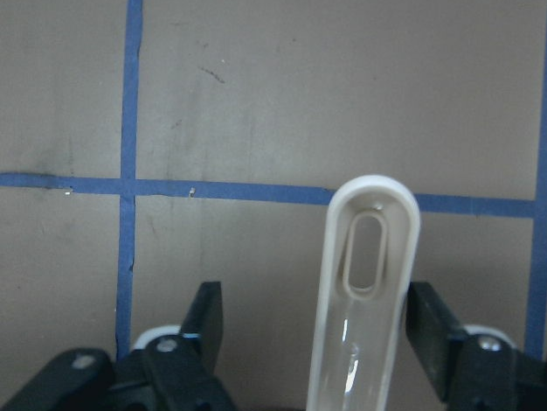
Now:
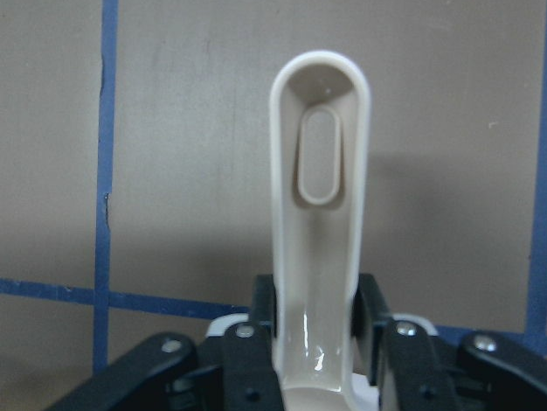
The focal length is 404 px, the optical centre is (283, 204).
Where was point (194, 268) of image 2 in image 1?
out of view
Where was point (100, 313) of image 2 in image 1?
out of view
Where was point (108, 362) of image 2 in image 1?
out of view
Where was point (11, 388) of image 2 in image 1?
out of view
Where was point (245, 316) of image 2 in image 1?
on the gripper
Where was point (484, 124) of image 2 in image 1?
out of view
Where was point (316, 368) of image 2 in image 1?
out of view
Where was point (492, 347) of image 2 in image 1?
on the gripper
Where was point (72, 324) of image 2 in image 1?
out of view
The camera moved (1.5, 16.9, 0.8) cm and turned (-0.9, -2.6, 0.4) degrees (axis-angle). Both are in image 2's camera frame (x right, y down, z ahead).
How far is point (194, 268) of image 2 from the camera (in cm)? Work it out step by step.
Same point in image 1: out of view, so can't triangulate
Depth ≈ 22.9 cm
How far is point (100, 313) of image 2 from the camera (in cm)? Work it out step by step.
Same point in image 1: out of view, so can't triangulate
Depth ≈ 23.9 cm
